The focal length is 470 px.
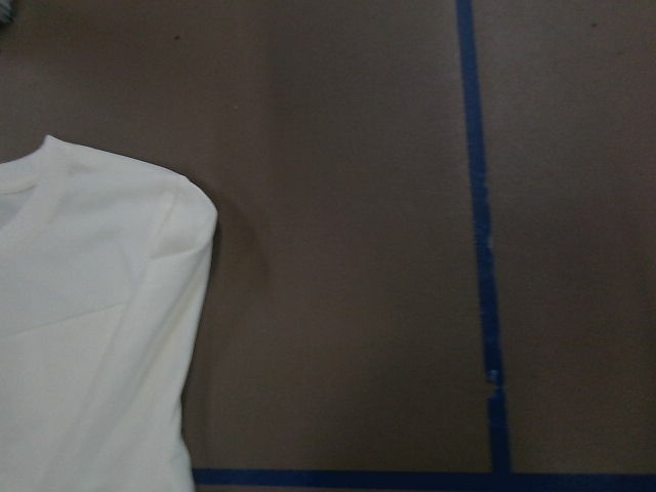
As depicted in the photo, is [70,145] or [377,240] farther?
[70,145]

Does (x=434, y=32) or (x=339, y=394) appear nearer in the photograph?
(x=339, y=394)

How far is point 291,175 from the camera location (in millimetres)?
325

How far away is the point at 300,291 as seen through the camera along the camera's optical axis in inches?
12.18

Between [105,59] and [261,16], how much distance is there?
13.5cm

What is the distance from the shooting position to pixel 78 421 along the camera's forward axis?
0.315m

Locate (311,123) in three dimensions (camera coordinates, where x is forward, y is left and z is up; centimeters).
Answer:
(32.9, 1.3, 8.4)

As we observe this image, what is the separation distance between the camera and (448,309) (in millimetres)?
285

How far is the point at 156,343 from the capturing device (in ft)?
1.033

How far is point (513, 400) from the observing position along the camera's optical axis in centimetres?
26.9

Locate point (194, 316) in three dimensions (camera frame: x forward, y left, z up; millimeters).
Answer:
(318, 90, -48)

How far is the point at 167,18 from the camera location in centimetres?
37.3

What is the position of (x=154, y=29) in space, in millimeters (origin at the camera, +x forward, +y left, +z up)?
(375, 139, 171)

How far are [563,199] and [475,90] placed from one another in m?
0.088

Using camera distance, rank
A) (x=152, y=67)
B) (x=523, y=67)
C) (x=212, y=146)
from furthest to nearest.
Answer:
(x=152, y=67) > (x=212, y=146) > (x=523, y=67)

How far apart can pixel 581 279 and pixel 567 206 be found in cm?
4.3

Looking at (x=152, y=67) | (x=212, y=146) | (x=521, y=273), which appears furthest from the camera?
(x=152, y=67)

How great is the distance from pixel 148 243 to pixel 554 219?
0.263 meters

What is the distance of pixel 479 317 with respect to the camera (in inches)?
11.03

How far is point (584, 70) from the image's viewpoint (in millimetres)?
290

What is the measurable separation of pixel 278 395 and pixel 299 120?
18.5cm

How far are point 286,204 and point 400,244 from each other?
0.269 ft
